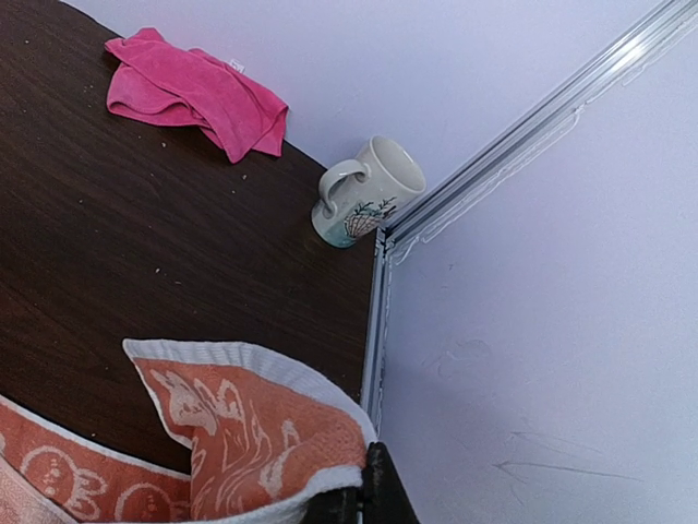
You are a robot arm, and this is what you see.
(1) To put the cream mug at the pink towel seen at <166, 84>, which way in the frame must it move? Select up or down.
[1] up [2] down
Solution: 1
(2) To get to the cream mug, must the pink towel seen at <166, 84> move right or left in the picture?
[1] left [2] right
Solution: 2
